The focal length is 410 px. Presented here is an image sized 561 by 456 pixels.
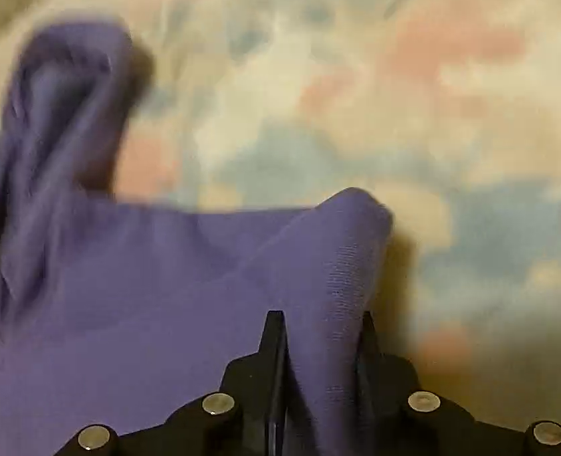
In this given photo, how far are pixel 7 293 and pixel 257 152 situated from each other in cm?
21.5

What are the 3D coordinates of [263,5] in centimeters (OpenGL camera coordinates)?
(-1.7, 19.2, -31.4)

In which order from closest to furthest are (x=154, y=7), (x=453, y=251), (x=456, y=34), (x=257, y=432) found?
(x=257, y=432)
(x=453, y=251)
(x=456, y=34)
(x=154, y=7)

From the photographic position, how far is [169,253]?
0.210 meters

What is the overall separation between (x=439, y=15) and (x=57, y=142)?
30.0cm

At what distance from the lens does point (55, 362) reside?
0.679 feet

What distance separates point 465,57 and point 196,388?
8.87 inches

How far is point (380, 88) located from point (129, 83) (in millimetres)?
215

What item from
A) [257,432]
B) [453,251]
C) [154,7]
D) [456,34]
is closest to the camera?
[257,432]

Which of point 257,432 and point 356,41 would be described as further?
point 356,41

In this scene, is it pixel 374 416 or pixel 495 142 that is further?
pixel 495 142

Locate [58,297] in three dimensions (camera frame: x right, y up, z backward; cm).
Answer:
(-14.4, -4.5, -23.2)

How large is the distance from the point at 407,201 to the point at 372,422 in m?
0.120

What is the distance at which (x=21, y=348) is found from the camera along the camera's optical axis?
0.224m

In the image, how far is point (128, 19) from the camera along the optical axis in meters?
0.424

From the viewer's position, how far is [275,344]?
10.7cm

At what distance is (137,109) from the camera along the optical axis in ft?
0.973

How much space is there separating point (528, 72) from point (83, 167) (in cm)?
29.2

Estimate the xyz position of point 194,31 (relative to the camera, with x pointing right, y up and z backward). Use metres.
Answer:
(-0.081, 0.178, -0.334)

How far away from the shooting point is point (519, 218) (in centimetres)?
15.0

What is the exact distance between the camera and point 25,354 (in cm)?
22.0

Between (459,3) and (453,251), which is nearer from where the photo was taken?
(453,251)

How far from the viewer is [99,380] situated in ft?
0.612
